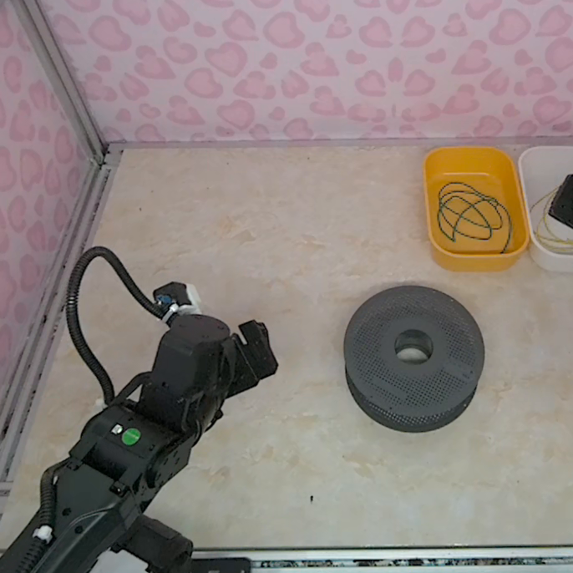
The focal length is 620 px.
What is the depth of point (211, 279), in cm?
104.8
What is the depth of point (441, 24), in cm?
107.3
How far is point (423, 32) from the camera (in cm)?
107.9
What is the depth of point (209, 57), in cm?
111.6
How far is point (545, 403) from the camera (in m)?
0.90
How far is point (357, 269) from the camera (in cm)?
104.9
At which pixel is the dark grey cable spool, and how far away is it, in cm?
(394, 393), 84.4 cm
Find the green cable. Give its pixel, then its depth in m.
(463, 210), 1.111 m
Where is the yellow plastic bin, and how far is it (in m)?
(477, 200), 1.119 m
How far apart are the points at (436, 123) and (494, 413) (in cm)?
56.8
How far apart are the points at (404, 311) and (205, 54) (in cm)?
57.6
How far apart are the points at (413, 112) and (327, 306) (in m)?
0.43
